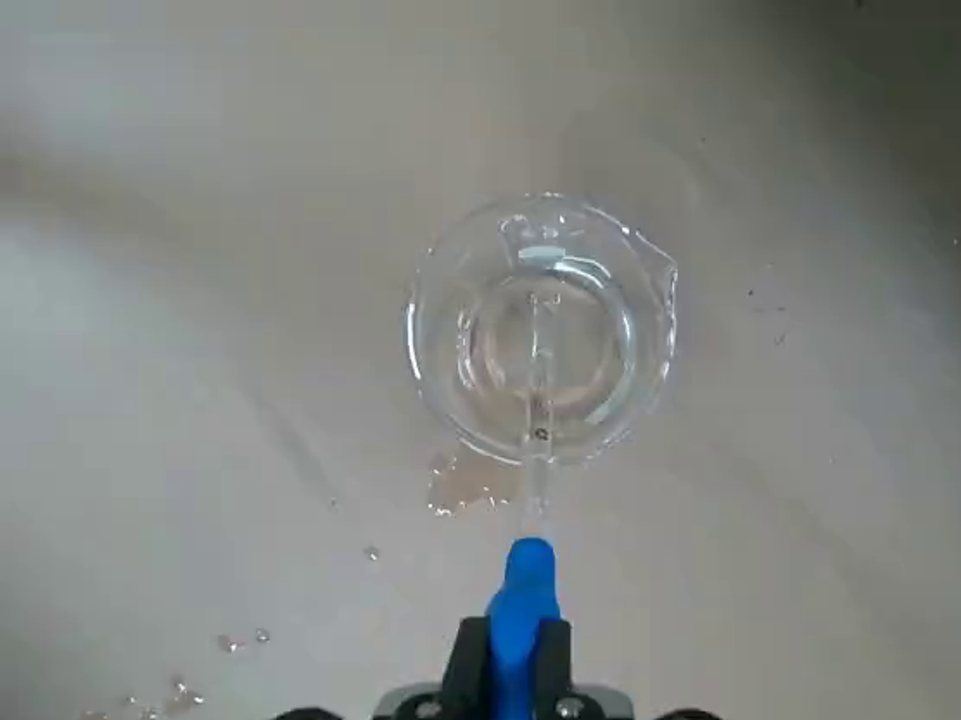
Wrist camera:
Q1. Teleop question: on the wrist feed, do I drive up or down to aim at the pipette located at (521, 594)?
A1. Up.

